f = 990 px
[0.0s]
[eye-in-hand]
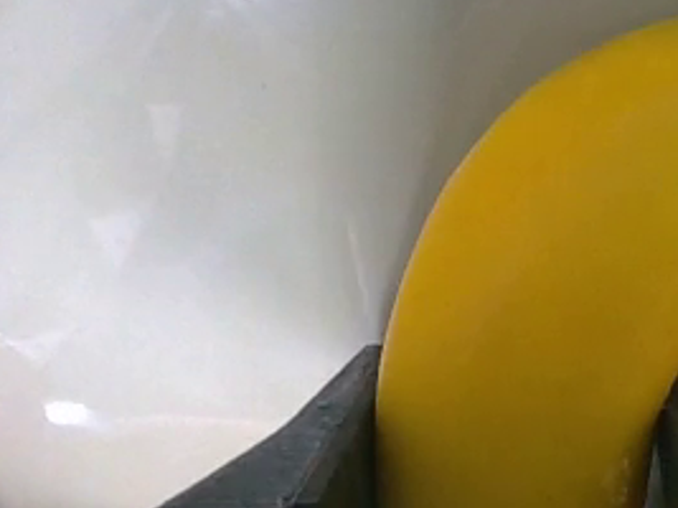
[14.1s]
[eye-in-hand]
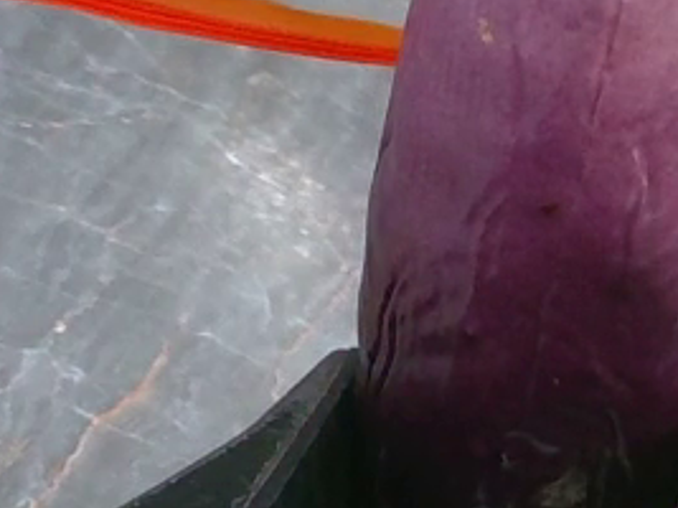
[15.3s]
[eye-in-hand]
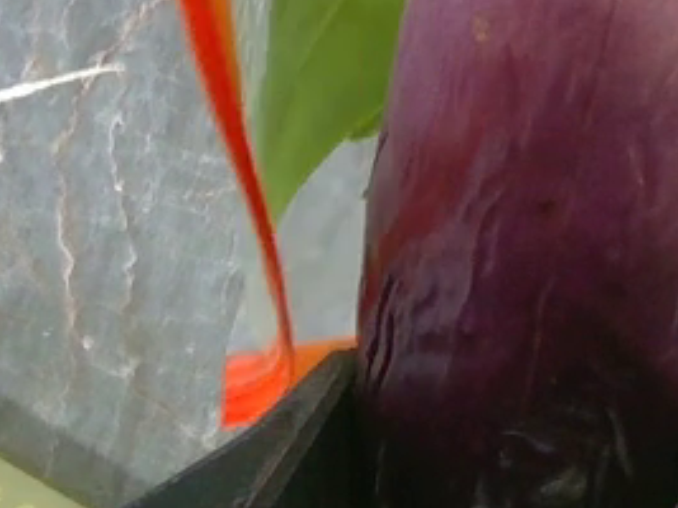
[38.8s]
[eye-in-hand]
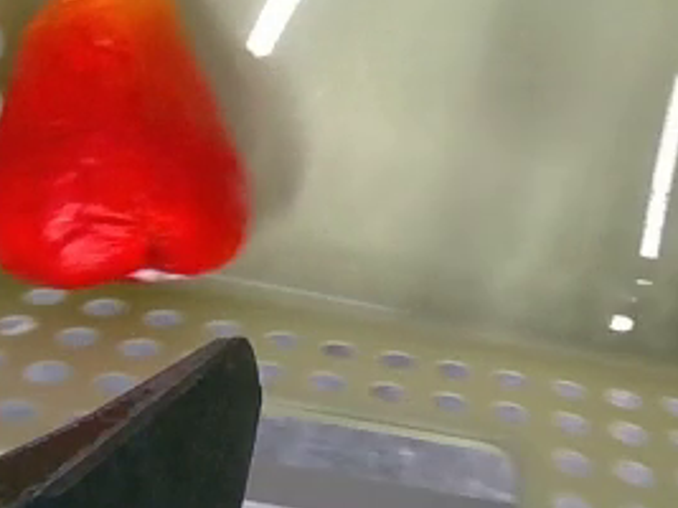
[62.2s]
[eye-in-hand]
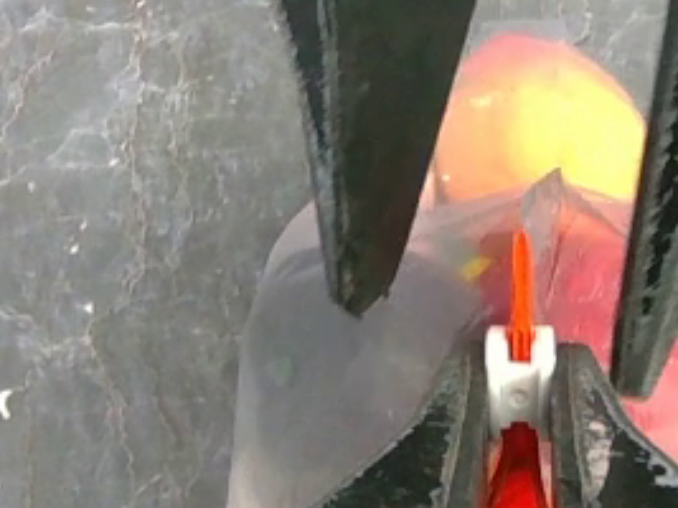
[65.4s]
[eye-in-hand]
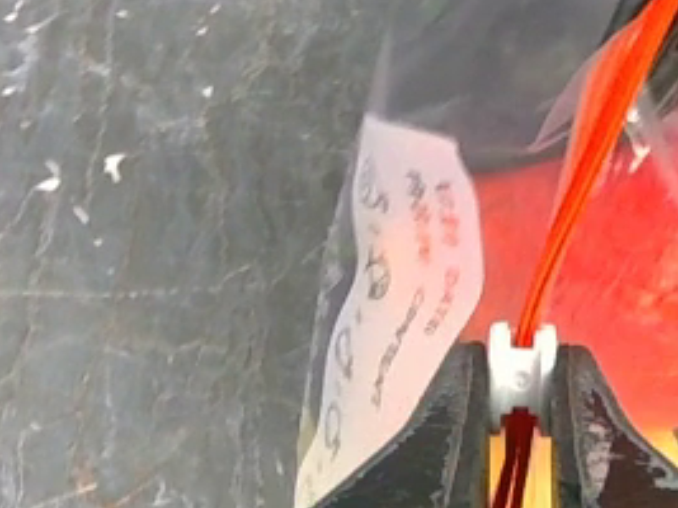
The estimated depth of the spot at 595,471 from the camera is 92mm.
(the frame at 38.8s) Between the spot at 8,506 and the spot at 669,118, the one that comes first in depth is the spot at 8,506.
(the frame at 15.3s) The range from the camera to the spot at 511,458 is 110mm.
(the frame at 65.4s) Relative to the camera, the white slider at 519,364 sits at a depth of 130mm.
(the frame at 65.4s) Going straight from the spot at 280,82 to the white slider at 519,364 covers 298mm.
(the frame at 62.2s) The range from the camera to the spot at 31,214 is 432mm.
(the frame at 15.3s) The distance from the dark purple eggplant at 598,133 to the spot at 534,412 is 33mm.
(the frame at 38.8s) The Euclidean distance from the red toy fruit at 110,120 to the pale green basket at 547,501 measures 119mm.
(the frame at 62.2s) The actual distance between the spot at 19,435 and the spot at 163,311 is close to 68mm.
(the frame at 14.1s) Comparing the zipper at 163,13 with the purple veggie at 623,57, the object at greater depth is the zipper.
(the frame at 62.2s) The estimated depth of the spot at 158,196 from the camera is 431mm.
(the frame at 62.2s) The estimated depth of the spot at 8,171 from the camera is 440mm.
